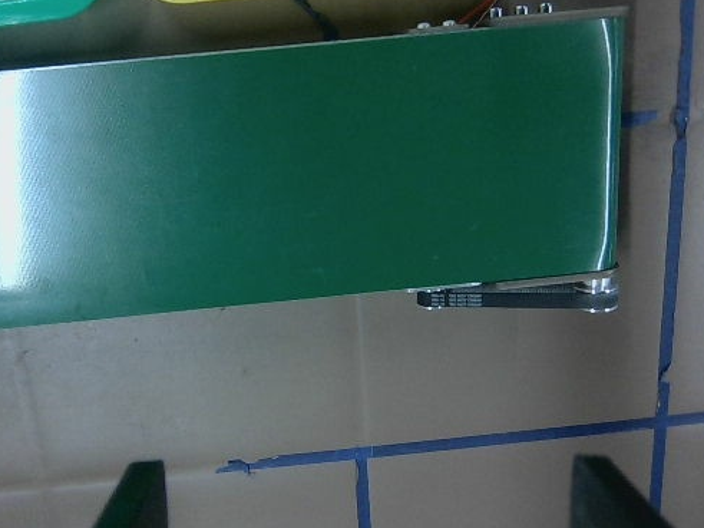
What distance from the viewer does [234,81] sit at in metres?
0.361

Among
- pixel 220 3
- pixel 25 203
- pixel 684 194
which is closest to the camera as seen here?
pixel 25 203

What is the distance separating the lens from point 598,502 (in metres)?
0.136

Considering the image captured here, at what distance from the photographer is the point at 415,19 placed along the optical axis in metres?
0.429

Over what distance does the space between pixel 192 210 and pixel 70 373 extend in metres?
0.190

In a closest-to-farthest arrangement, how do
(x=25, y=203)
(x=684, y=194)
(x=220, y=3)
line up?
(x=25, y=203) → (x=220, y=3) → (x=684, y=194)

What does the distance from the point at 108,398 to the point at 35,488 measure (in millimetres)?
99

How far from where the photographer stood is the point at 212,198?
0.381m

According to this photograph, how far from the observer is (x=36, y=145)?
1.185ft

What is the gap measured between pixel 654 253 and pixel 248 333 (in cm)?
30.5

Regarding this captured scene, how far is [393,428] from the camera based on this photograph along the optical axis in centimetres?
52.5

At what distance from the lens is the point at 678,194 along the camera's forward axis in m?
0.487

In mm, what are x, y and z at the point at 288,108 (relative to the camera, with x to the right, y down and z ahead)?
(-36, -88, 368)

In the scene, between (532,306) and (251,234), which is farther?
(532,306)

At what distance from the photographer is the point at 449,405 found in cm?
52.4

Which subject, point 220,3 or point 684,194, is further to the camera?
point 684,194

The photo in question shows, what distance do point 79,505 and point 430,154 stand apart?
0.387 metres

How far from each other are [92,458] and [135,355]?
9.4 cm

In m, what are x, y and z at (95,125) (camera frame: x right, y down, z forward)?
(-0.144, -0.077, 0.361)

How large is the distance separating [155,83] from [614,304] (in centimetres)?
31.4

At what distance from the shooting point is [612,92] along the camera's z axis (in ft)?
1.263

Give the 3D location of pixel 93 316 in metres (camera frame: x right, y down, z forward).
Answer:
(-0.156, 0.032, 0.395)

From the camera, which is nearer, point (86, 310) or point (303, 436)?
point (86, 310)
